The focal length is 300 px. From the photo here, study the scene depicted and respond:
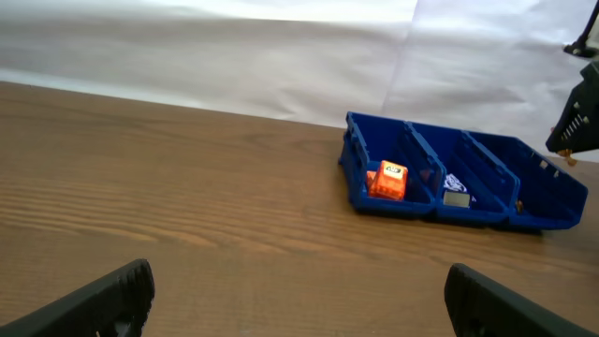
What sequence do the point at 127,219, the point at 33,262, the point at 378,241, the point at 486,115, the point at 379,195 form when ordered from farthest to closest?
1. the point at 486,115
2. the point at 379,195
3. the point at 378,241
4. the point at 127,219
5. the point at 33,262

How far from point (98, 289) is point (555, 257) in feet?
1.639

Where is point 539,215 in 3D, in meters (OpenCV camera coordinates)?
(0.360, 0.068, 0.438)

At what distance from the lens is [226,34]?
0.523m

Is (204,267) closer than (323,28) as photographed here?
Yes

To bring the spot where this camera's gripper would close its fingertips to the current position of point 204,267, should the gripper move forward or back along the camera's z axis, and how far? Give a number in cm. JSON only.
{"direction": "forward", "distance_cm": 19.5}

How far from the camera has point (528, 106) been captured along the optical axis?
0.609m

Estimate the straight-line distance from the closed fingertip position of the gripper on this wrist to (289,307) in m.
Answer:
0.194

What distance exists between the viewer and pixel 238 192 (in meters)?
0.399

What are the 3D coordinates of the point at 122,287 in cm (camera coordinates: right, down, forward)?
(-4.8, 3.4, 8.5)

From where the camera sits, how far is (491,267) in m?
0.353

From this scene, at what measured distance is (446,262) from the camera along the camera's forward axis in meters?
0.347

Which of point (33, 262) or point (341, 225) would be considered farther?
point (341, 225)

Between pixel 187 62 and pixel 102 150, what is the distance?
0.722ft

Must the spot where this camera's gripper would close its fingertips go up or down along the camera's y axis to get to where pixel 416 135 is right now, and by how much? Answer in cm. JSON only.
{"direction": "up", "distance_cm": 8.5}

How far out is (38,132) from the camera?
0.442 m

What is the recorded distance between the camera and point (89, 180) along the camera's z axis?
373 millimetres

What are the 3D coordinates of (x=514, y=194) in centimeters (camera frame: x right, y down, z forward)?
(28.1, 3.2, 38.2)

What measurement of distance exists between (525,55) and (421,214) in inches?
16.06

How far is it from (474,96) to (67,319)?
27.16 inches

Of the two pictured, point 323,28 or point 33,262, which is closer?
point 33,262

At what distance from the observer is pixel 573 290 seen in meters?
0.340

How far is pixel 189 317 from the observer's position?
24.8 centimetres

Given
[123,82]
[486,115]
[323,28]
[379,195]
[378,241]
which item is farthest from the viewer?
[486,115]

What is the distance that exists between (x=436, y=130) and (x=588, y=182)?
0.376 meters

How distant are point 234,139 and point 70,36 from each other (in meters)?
0.338

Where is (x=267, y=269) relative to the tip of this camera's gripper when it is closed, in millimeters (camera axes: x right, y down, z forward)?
(-26, 64, 205)
